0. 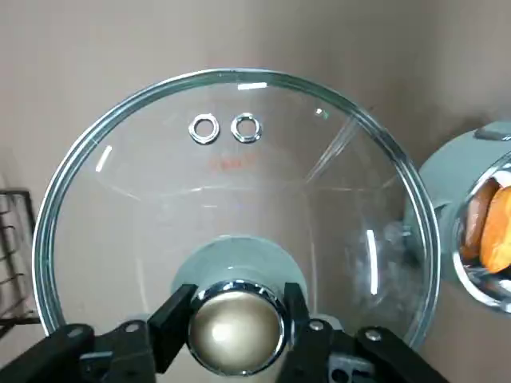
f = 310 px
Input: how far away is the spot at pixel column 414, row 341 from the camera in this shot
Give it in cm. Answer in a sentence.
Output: The spot at pixel column 414, row 341 lies at roughly 17.6 centimeters from the camera.
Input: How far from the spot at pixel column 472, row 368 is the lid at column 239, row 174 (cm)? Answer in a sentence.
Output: Measured point to point, the lid at column 239, row 174 and the spot at pixel column 472, row 368 are 64.5 centimeters apart.
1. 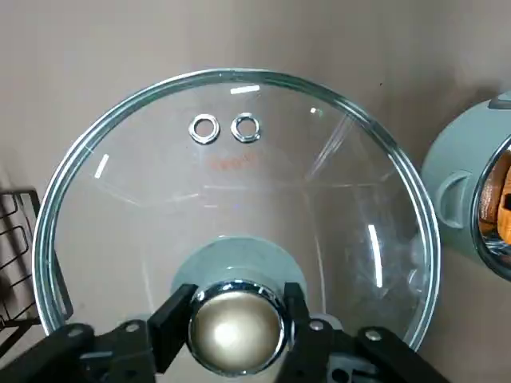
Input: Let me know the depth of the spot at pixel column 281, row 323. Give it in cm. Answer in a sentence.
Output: The scene depth at the spot at pixel column 281, row 323 is 12.9 centimeters.
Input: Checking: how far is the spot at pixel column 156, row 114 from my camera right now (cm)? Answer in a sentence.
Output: The spot at pixel column 156, row 114 has a depth from the camera of 18.4 centimeters.
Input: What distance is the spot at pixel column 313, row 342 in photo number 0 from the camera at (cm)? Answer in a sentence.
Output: Relative to the camera, the spot at pixel column 313, row 342 in photo number 0 sits at a depth of 9.6 centimeters.
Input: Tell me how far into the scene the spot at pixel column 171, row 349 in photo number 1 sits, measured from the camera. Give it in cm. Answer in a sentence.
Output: In camera coordinates, the spot at pixel column 171, row 349 in photo number 1 has a depth of 11.9 centimeters.
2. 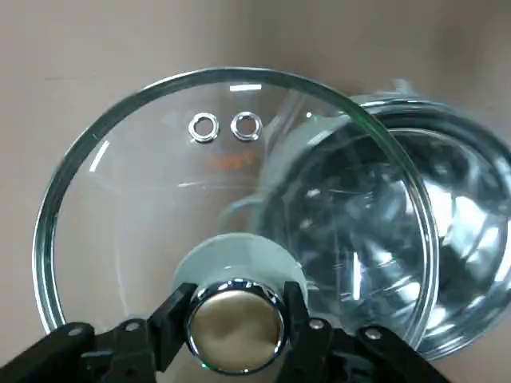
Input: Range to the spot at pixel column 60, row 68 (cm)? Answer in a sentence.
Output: Seen from the camera, the spot at pixel column 60, row 68 lies at a depth of 35.7 centimeters.
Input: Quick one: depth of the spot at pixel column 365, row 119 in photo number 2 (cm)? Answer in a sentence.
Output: Relative to the camera, the spot at pixel column 365, row 119 in photo number 2 sits at a depth of 19.2 centimeters.
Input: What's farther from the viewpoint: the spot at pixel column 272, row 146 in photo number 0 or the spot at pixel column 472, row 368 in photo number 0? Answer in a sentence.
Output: Out of the spot at pixel column 272, row 146 in photo number 0 and the spot at pixel column 472, row 368 in photo number 0, the one further from the camera is the spot at pixel column 472, row 368 in photo number 0.
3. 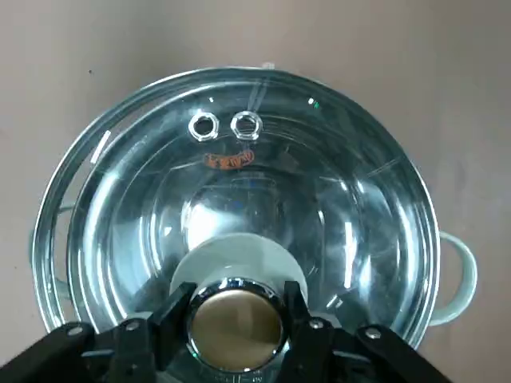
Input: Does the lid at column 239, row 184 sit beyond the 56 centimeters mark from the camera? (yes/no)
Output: No
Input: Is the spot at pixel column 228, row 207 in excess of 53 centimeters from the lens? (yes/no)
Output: No
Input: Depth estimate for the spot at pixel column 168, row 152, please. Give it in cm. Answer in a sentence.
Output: From the lens, the spot at pixel column 168, row 152 is about 20.5 centimeters away.
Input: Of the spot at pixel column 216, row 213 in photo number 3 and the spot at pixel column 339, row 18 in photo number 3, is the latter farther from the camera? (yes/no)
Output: Yes
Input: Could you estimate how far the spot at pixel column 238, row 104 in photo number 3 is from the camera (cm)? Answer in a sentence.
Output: The image puts the spot at pixel column 238, row 104 in photo number 3 at a depth of 19.3 centimeters.
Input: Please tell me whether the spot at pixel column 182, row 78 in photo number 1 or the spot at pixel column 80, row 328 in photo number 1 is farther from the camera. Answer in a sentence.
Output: Between the spot at pixel column 182, row 78 in photo number 1 and the spot at pixel column 80, row 328 in photo number 1, the greater distance from the camera belongs to the spot at pixel column 182, row 78 in photo number 1.
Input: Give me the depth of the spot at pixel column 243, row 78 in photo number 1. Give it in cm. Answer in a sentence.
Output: The distance from the camera to the spot at pixel column 243, row 78 in photo number 1 is 17.9 centimeters.
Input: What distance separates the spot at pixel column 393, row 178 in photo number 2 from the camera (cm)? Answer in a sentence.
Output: The spot at pixel column 393, row 178 in photo number 2 sits 22.2 centimeters from the camera.
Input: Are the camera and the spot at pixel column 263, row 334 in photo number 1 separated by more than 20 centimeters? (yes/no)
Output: No
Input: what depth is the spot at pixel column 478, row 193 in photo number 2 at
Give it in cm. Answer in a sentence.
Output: The range from the camera to the spot at pixel column 478, row 193 in photo number 2 is 27.6 centimeters.
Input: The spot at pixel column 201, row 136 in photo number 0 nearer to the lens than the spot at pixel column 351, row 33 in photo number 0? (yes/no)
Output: Yes
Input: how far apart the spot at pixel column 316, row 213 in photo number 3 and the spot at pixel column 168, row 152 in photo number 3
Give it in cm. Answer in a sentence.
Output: The distance of the spot at pixel column 316, row 213 in photo number 3 from the spot at pixel column 168, row 152 in photo number 3 is about 11.3 centimeters.
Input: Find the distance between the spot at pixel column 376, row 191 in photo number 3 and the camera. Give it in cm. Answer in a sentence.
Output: Seen from the camera, the spot at pixel column 376, row 191 in photo number 3 lies at a depth of 20.0 centimeters.
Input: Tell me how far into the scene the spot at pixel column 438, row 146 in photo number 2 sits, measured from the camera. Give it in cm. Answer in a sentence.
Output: The distance between the lens and the spot at pixel column 438, row 146 in photo number 2 is 26.9 centimeters.
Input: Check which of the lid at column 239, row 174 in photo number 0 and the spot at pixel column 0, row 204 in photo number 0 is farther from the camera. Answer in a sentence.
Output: Between the lid at column 239, row 174 in photo number 0 and the spot at pixel column 0, row 204 in photo number 0, the object deeper in the scene is the spot at pixel column 0, row 204 in photo number 0.
